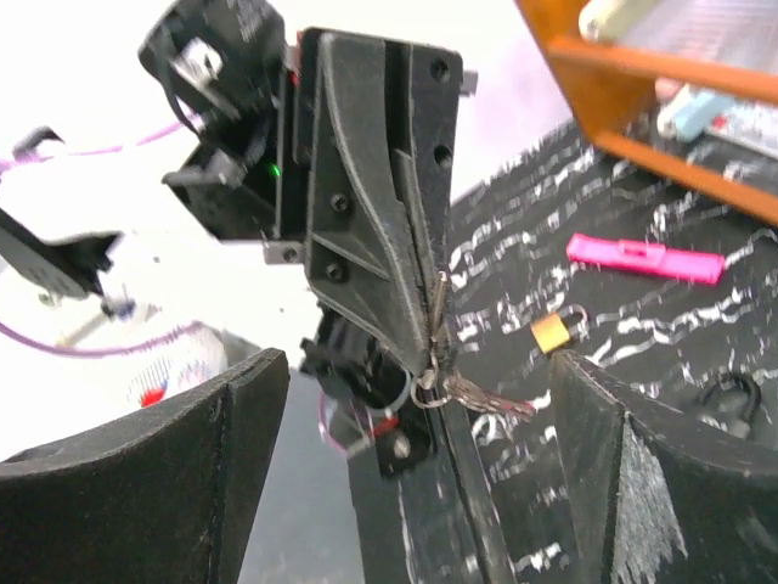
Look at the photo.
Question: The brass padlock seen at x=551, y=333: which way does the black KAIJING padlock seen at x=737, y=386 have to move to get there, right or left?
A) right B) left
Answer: B

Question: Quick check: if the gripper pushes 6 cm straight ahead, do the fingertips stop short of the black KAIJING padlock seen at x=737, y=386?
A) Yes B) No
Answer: A

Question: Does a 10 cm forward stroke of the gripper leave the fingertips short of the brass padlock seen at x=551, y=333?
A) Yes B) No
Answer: A

